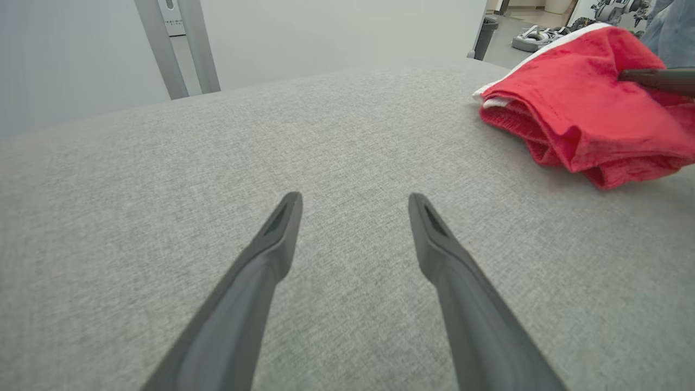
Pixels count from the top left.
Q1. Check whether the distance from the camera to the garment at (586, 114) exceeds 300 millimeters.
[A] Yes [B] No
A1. [B] No

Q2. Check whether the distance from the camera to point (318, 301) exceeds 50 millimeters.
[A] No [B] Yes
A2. [B] Yes

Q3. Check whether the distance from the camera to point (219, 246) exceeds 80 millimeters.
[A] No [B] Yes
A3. [B] Yes

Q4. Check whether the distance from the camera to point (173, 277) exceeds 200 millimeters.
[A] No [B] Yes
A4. [A] No

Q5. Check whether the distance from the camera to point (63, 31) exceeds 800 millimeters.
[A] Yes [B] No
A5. [B] No

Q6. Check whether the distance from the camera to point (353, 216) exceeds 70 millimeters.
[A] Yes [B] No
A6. [A] Yes

